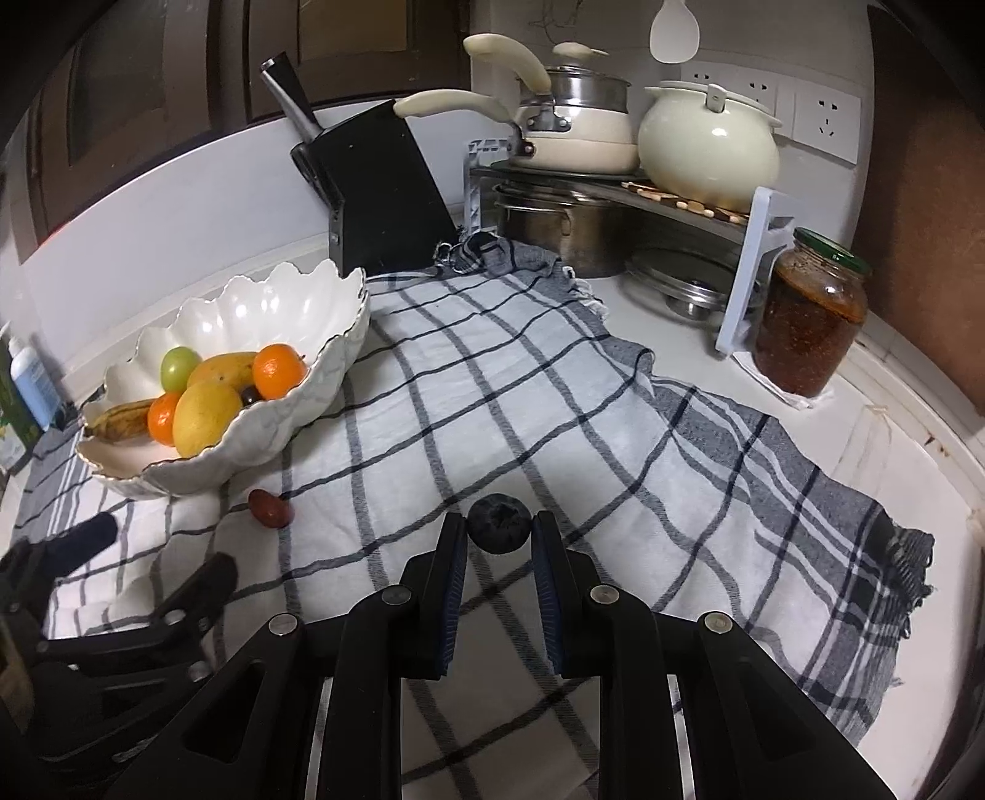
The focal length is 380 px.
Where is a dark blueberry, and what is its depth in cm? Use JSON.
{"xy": [497, 517], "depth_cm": 11.8}
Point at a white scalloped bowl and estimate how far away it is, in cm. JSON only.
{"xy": [319, 312], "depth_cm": 32.3}
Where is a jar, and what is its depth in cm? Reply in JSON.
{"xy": [816, 309], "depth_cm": 22.1}
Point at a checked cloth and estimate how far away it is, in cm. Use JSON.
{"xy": [490, 376], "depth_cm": 29.3}
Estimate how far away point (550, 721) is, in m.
0.124
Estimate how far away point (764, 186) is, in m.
0.246
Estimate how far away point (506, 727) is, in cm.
12.2
